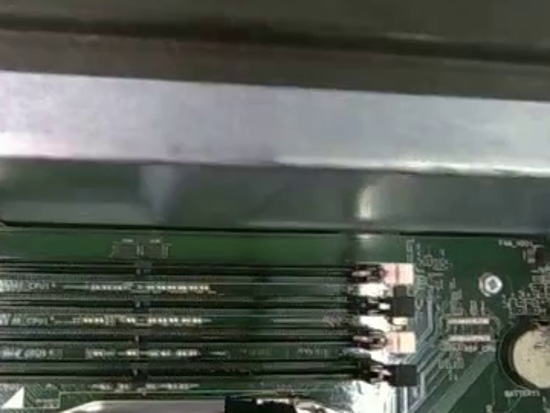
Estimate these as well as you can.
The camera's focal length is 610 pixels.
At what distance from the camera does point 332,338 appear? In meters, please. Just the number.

0.199

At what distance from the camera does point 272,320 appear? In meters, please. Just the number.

0.196

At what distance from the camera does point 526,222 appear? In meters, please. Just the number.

0.196

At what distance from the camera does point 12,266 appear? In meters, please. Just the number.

0.182

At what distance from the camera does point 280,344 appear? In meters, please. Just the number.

0.196

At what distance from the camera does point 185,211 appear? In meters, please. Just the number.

0.175

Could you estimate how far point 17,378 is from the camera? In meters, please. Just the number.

0.179

